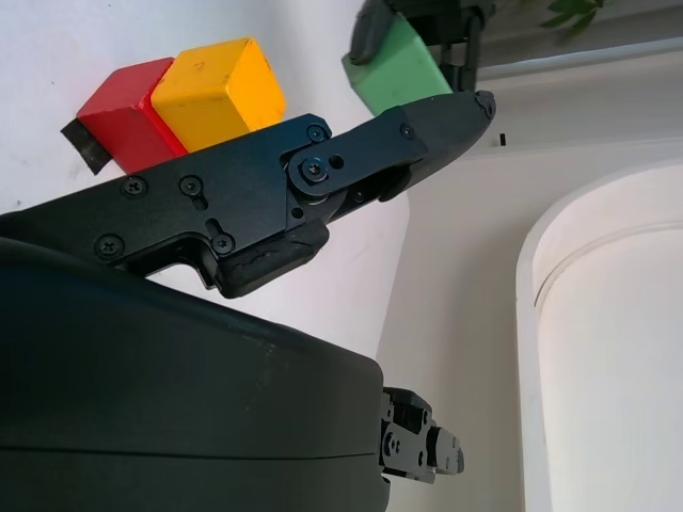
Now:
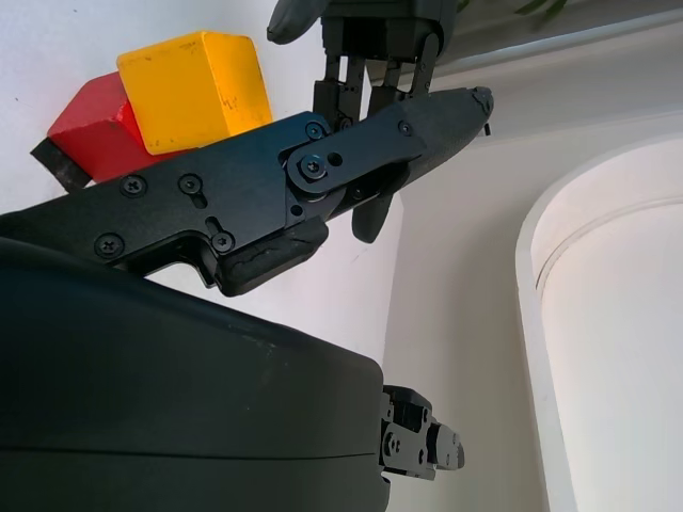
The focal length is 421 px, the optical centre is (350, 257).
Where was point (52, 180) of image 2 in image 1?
[77, 157]
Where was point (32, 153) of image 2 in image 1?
[62, 131]
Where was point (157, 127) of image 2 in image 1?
[175, 116]
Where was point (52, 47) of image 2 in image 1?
[87, 37]
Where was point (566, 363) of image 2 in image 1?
[557, 376]
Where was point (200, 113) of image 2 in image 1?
[214, 107]
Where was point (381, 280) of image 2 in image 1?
[383, 281]
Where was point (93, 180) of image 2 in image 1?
[113, 160]
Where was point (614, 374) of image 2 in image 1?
[603, 391]
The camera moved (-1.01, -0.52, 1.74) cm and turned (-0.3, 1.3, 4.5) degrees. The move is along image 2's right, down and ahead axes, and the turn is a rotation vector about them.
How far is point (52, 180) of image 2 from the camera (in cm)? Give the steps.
Same point in image 1: (77, 157)
Lens distortion: small
With the camera's turn undone = (77, 157) rotated by (0.3, -1.3, -4.5) degrees = (56, 176)
Parallax in x = 56 − 52 = 4 px, too small to triangulate
Estimated depth ≈ 21.3 cm
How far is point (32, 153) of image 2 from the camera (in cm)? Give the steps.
Same point in image 1: (62, 131)
Lens distortion: small
With the camera's turn undone = (62, 131) rotated by (0.3, -1.3, -4.5) degrees = (38, 150)
Parallax in x = 38 − 32 = 6 px, too small to triangulate
Estimated depth ≈ 20.5 cm
